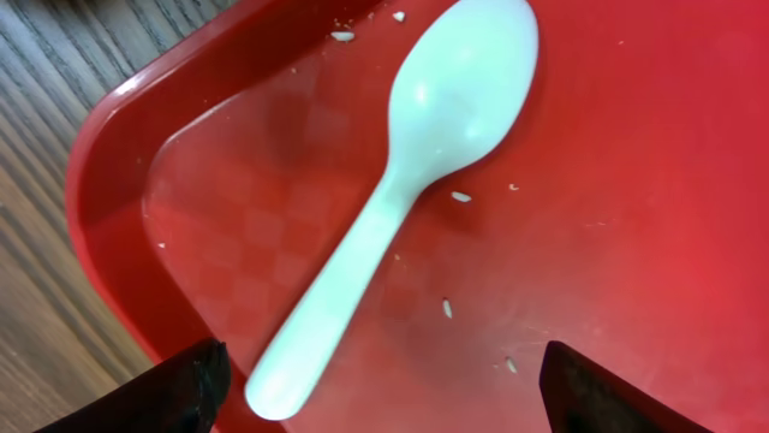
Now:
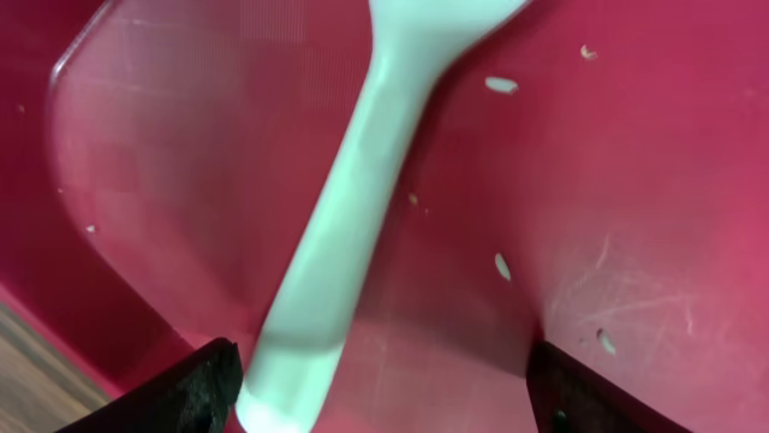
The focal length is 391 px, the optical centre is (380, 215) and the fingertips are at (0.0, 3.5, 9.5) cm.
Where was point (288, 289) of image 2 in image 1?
[303, 308]
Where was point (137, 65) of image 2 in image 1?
[224, 145]
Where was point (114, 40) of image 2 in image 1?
[213, 128]
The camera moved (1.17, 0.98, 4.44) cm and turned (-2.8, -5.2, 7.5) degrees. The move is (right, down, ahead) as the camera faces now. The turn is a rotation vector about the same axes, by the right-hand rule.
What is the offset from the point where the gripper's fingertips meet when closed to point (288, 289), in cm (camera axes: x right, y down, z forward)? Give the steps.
Same point in image 1: (303, 308)
Lens distortion: small
Without the rotation = (303, 308) rotated by (2.8, 5.2, -7.5) degrees = (351, 294)
Disparity in x = 351 - 288 = 63 px
Pixels from centre = 351 - 380 = -29 px
Depth = (focal length * move right - pixels from centre * move ahead) / disparity = (391 * 1.17 - (-29) * 4.44) / 63 = (457.47 - (-128.76)) / 63 = 586.23 / 63 = 9.3 cm
Right of the camera = (x - centre x) * depth / focal length = (288 - 380) * 9.3 / 391 = -2.2 cm
Down from the camera = (y - centre y) * depth / focal length = (289 - 215) * 9.3 / 391 = 1.8 cm
From the fingertips = (right, down, depth) - fingertips = (-2.2, 1.8, 9.3) - (0.0, 3.5, 9.5) = (-2.2, -1.7, -0.2) cm
Is that point where the fingertips would close? maybe
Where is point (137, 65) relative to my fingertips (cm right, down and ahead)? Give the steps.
Same point in image 1: (224, 145)
Lens distortion: small
Without the rotation = (224, 145) rotated by (2.8, 5.2, -7.5) degrees = (254, 146)
Disparity in x = 254 - 137 = 117 px
Pixels from centre = 254 - 380 = -126 px
Depth = (focal length * move right - pixels from centre * move ahead) / disparity = (391 * 1.17 - (-126) * 4.44) / 117 = (457.47 - (-559.44)) / 117 = 1016.91 / 117 = 8.7 cm
Right of the camera = (x - centre x) * depth / focal length = (137 - 380) * 8.7 / 391 = -5.4 cm
Down from the camera = (y - centre y) * depth / focal length = (65 - 215) * 8.7 / 391 = -3.3 cm
From the fingertips = (right, down, depth) - fingertips = (-5.4, -3.3, 8.7) - (0.0, 3.5, 9.5) = (-5.4, -6.8, -0.8) cm
Is that point where the fingertips would close? no
